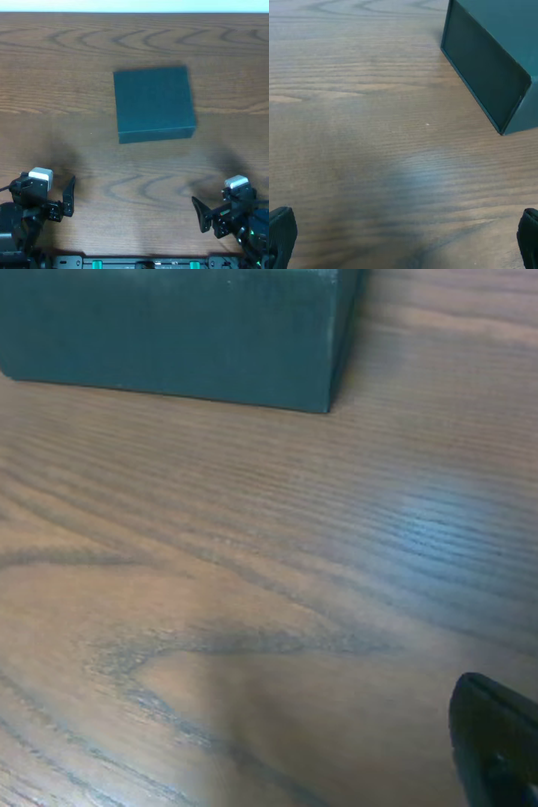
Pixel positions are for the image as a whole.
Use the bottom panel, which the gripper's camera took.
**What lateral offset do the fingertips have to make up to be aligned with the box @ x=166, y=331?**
Left: 2.1 cm

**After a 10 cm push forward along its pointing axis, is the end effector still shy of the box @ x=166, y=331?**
Yes

